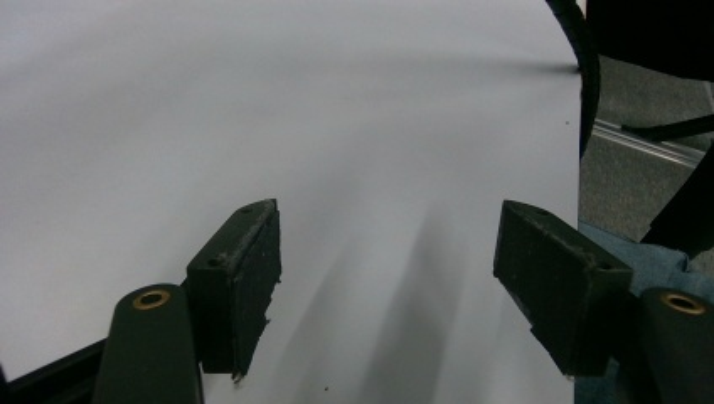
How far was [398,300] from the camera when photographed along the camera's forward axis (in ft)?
0.441

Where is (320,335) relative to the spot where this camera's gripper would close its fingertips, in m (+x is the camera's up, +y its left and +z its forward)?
(-0.038, 0.022, 0.011)

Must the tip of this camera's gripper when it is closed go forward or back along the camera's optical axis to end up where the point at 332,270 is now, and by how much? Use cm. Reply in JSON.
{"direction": "forward", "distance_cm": 2.5}

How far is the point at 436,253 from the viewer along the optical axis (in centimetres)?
14.7

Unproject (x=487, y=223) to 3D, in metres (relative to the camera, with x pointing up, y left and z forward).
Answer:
(-0.009, -0.056, 0.158)

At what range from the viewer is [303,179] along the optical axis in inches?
6.36

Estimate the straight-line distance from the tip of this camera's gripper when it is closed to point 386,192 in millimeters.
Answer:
50

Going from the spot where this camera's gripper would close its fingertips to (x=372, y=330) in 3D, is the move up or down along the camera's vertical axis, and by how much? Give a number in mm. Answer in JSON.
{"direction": "down", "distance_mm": 37}

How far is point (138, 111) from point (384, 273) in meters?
0.140

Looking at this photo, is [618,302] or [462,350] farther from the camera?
[462,350]

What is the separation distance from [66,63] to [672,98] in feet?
5.351

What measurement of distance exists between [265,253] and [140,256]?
0.253 feet

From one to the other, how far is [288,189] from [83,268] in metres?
0.079

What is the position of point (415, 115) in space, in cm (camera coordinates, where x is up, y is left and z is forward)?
(4.6, -3.0, 19.3)

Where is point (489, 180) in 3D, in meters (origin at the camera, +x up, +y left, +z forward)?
(0.010, -0.062, 0.172)

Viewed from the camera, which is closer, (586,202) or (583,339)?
(583,339)

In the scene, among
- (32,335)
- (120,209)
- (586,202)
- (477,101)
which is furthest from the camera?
(586,202)

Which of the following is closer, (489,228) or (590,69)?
(489,228)

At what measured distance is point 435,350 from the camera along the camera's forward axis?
0.126m

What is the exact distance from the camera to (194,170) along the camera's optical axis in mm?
158

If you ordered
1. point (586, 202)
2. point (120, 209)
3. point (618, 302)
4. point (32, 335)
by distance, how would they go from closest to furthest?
point (618, 302), point (32, 335), point (120, 209), point (586, 202)

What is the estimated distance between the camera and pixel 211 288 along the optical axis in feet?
0.216

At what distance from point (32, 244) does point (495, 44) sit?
264mm

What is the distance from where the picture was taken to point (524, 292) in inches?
3.41

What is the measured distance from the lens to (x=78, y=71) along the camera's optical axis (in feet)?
0.612

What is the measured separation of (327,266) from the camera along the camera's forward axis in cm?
13.9

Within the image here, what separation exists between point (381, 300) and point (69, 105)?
17.2cm
